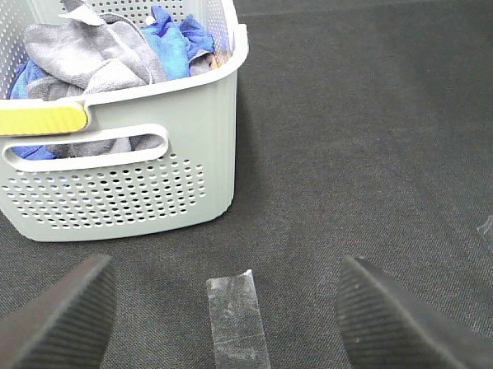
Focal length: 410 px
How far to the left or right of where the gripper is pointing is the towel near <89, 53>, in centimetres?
Best guess: 14.5 centimetres left.
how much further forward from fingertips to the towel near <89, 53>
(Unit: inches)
About 14.3 inches.
